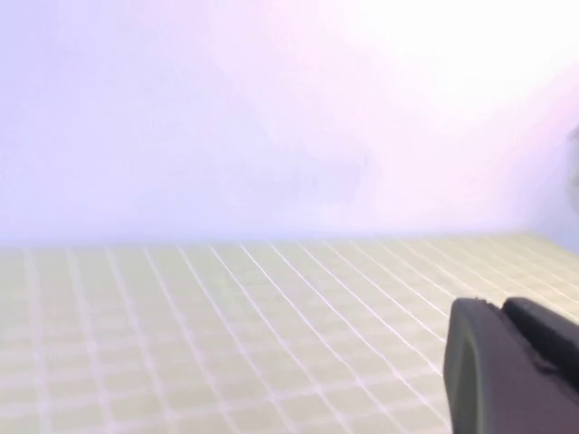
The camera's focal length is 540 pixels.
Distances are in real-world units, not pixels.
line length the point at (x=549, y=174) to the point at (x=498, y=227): 13 centimetres
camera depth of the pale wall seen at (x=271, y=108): 76 centimetres
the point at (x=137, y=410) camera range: 47 centimetres
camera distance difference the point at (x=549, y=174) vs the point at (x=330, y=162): 17 centimetres
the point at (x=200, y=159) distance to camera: 76 centimetres
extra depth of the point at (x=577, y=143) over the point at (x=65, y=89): 34 centimetres
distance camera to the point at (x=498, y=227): 101 centimetres
